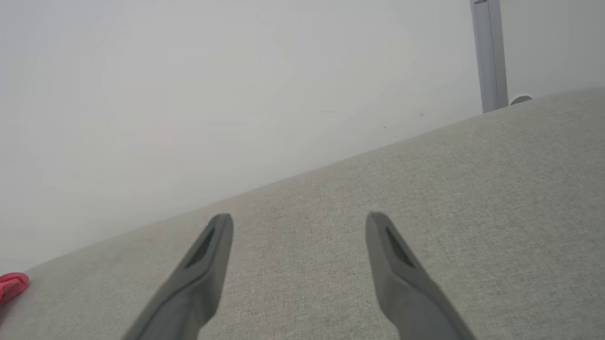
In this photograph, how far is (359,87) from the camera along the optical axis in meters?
0.558

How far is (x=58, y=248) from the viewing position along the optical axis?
0.697 m

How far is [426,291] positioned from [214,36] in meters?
0.519

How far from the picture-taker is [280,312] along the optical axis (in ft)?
0.855

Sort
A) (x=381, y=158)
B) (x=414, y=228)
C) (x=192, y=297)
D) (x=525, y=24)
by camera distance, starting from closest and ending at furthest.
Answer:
(x=192, y=297), (x=414, y=228), (x=381, y=158), (x=525, y=24)

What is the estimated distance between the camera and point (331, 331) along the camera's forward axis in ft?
0.760

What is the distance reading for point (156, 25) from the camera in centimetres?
49.4

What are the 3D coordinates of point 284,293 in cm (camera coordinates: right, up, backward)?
(-1.5, -10.3, -27.4)

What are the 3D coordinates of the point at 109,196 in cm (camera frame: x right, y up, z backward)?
(-38.5, -5.3, -64.0)

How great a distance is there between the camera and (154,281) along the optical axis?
358 millimetres

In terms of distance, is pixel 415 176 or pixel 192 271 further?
pixel 415 176

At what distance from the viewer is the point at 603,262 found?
212mm

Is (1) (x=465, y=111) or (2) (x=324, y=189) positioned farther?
(1) (x=465, y=111)

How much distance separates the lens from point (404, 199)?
32.1 centimetres

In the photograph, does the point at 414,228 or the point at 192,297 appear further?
the point at 414,228

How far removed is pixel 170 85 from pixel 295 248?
38.0cm

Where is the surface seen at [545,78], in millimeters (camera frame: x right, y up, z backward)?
(445, 167, -603)

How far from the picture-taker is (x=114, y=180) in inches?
24.57

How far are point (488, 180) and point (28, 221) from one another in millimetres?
835

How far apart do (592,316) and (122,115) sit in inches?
25.01

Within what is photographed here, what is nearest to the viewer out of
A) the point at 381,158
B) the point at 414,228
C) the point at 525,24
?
the point at 414,228

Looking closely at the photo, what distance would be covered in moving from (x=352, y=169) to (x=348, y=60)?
222mm

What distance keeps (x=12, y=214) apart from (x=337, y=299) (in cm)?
74.8
